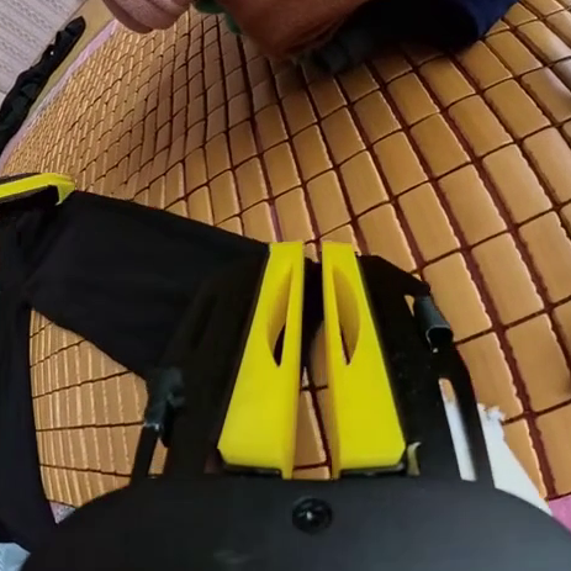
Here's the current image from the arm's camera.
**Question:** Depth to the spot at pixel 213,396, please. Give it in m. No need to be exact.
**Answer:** 0.07 m.

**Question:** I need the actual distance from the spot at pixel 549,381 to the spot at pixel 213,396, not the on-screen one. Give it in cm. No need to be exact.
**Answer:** 12 cm.

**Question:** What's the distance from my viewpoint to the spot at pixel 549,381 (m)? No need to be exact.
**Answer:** 0.11 m.

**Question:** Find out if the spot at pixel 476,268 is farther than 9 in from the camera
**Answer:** No.

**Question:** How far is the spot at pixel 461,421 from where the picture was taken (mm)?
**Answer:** 64 mm.

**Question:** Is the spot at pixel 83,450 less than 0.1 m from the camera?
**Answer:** No.

